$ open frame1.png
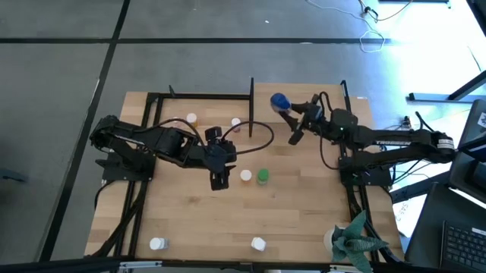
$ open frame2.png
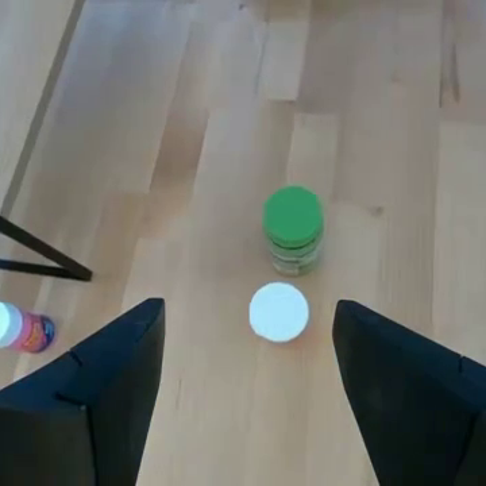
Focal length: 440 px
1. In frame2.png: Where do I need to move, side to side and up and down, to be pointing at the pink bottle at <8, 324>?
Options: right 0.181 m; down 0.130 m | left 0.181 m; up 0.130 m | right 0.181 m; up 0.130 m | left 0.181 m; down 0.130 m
left 0.181 m; down 0.130 m
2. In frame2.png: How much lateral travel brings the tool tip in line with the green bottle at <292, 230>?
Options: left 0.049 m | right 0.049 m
right 0.049 m
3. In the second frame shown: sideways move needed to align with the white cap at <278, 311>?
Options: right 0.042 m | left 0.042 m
right 0.042 m
